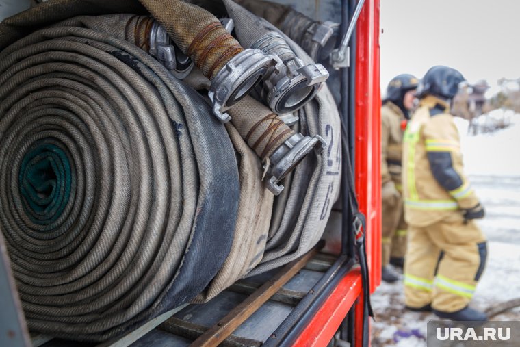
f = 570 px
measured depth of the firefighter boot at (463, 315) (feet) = 9
